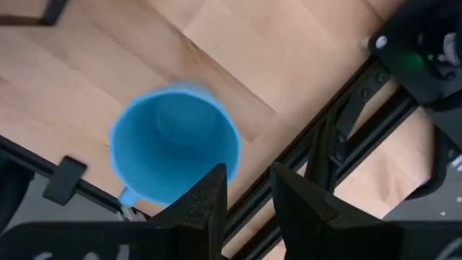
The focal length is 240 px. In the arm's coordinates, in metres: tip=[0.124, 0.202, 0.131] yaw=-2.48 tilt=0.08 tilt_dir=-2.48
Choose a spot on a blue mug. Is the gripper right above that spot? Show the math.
Blue mug: at (174, 147)
Where the gripper would land: (228, 100)
Gap right in the picture ~ -0.057 m
Gap up in the picture ~ -0.048 m
Picture right, in the arm's axes = (cos(yaw), sin(yaw)) = (cos(-2.48), sin(-2.48)) = (-0.789, -0.614)
Picture up, in the arm's axes = (-sin(yaw), cos(yaw)) = (0.614, -0.789)
Move = gap right * picture right + gap up * picture up = -0.057 * (-0.789, -0.614) + (-0.048) * (0.614, -0.789) = (0.016, 0.073) m
Target = tip + move = (0.124, 0.202) + (0.016, 0.073) = (0.140, 0.275) m
Distance to move = sqrt(0.016**2 + 0.073**2) = 0.075 m
Lined up (within 0.02 m)? 0.075 >= 0.02, so no
